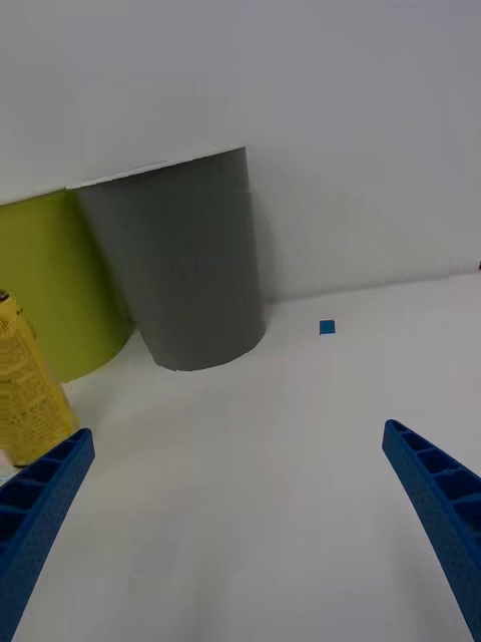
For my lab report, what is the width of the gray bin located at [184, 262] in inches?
6.5
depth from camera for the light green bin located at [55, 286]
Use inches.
18.2
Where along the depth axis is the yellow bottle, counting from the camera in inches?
12.3
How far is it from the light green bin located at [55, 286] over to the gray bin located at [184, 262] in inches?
6.8
